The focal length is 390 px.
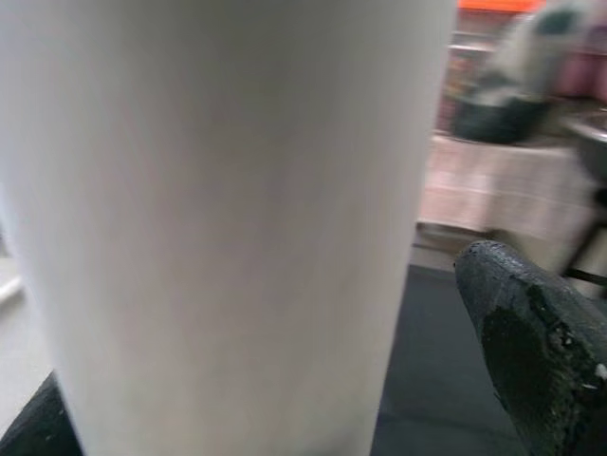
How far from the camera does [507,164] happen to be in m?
0.826

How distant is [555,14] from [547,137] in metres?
0.248

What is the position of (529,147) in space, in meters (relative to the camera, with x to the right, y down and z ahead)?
(0.479, -0.160, 0.816)

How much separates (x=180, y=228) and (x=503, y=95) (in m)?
0.932

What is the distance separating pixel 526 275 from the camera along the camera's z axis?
0.235 ft

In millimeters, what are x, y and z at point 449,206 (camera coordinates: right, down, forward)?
(327, -38, 870)

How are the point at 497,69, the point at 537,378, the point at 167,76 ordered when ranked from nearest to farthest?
the point at 167,76
the point at 537,378
the point at 497,69

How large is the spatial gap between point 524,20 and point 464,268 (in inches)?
36.50

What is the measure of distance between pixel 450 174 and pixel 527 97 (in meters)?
0.227

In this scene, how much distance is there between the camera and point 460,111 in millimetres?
823

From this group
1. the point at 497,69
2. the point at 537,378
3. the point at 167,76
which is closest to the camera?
the point at 167,76

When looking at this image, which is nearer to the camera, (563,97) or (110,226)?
(110,226)

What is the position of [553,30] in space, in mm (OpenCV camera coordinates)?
(519, -400, 803)

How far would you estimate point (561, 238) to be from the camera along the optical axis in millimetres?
849

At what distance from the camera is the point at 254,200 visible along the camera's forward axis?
4.6 cm

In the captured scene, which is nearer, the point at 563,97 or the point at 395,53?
the point at 395,53

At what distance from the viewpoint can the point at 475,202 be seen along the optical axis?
2.817 feet

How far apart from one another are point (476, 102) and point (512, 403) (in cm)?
86.7

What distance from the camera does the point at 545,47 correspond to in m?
0.807

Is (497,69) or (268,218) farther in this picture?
(497,69)

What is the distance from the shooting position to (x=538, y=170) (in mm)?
819

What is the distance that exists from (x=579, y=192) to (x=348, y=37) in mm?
971

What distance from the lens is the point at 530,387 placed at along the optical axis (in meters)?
0.066
